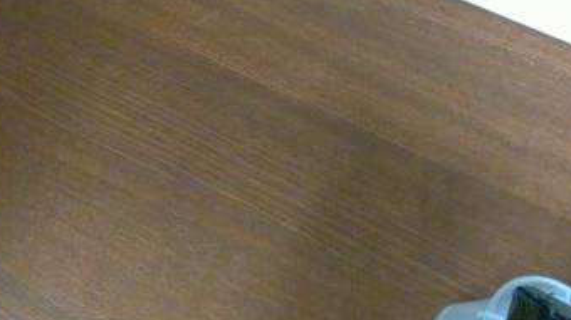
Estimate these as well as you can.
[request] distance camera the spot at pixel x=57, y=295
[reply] 16.4 inches from the camera.
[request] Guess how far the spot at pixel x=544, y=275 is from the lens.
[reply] Around 17.5 inches.
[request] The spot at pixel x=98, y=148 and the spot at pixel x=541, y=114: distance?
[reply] About 14.6 inches.
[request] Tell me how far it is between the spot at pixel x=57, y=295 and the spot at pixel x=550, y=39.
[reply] Roughly 18.3 inches.
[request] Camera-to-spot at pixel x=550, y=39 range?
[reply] Around 19.2 inches.
